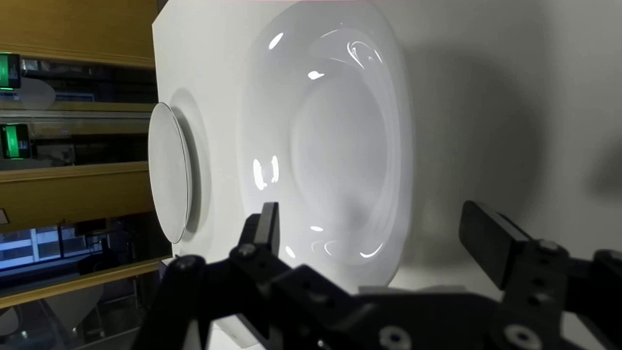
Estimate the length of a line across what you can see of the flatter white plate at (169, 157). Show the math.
Physical size ≈ 24.8 cm
Edge pixels: (164, 103), (176, 242)
Size in the image = sqrt((176 - 164)^2 + (242 - 103)^2) = 140 px
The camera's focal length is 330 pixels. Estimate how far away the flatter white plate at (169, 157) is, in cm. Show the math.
Distance = focal length * physical size / size in the image = 330 * 24.8 / 140 = 58.5 cm
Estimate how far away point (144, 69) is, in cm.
322.3
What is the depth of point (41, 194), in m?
2.886
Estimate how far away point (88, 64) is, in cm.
292.6
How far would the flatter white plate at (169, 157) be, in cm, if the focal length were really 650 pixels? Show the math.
Distance = focal length * physical size / size in the image = 650 * 24.8 / 140 = 115.1 cm
